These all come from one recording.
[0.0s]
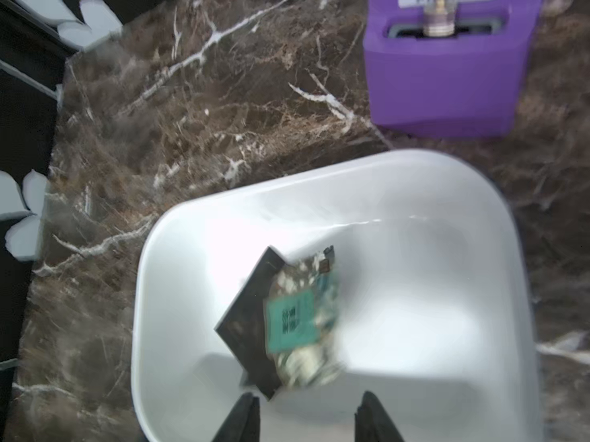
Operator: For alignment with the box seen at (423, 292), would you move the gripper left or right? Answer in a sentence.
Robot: To reach the box seen at (423, 292), the hand has to go right.
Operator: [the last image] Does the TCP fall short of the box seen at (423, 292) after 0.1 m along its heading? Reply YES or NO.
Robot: NO.
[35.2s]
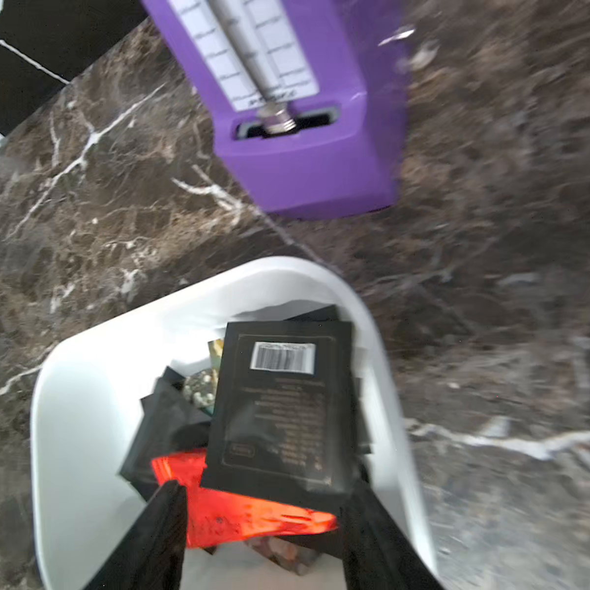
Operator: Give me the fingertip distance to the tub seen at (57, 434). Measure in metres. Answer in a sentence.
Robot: The straight-line distance between the gripper tips and the tub seen at (57, 434) is 0.206 m.
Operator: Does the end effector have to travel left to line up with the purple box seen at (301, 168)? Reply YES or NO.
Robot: NO.
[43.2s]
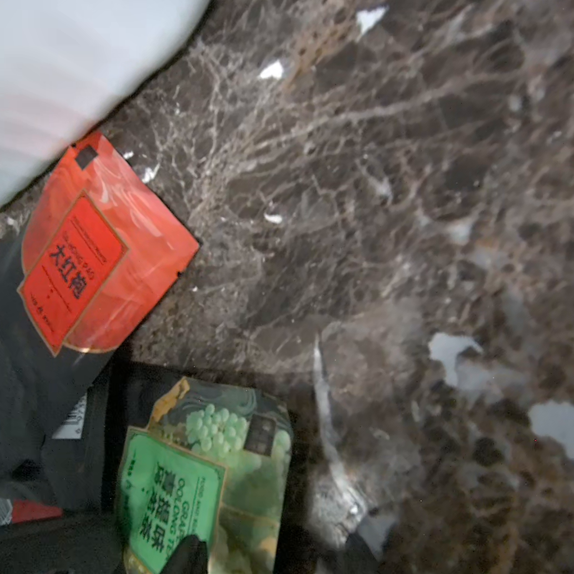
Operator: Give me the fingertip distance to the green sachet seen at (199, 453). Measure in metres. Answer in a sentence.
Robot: Measured at the fingertips, my distance to the green sachet seen at (199, 453) is 0.029 m.
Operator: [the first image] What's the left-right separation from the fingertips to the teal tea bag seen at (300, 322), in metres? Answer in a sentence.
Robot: Laterally, the teal tea bag seen at (300, 322) lies away from the gripper tips by 0.004 m to the left.
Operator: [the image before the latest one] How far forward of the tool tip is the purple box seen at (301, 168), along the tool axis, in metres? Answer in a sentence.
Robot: In the gripper's forward direction, the gap from the tips to the purple box seen at (301, 168) measures 0.116 m.
